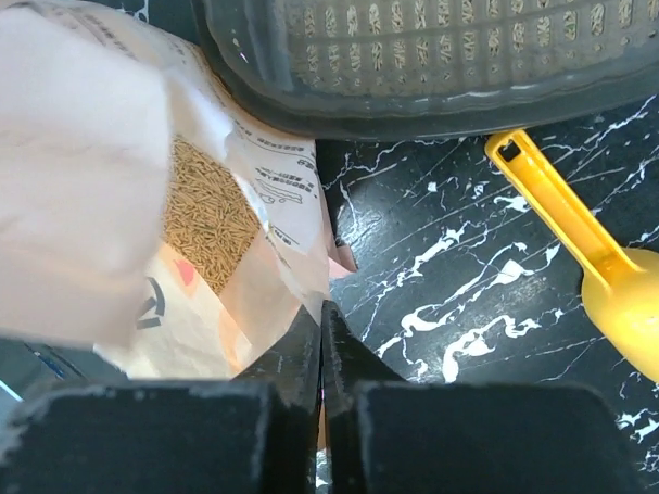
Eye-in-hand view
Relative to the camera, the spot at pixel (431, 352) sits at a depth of 321 mm.
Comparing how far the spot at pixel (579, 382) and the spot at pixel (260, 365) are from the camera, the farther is the spot at pixel (579, 382).
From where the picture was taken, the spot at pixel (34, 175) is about 78 mm away.
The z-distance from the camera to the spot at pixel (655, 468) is 315 mm.
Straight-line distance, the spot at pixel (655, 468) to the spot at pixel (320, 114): 357 mm.
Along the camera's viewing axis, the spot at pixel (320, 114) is 205 mm out.
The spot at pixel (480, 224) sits 287 mm from the camera.
